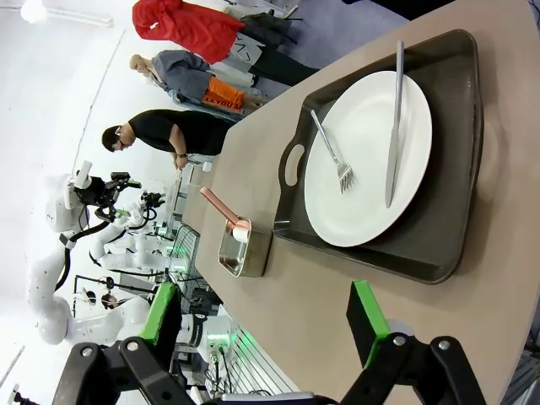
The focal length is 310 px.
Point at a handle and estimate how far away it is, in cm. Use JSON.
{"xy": [225, 211], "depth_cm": 67.5}
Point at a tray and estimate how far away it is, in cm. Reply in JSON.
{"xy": [420, 249], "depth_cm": 30.7}
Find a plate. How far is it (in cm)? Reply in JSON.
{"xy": [349, 218], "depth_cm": 41.6}
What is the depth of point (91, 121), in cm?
401.1
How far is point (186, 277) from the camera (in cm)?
211.0
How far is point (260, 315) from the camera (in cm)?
60.8
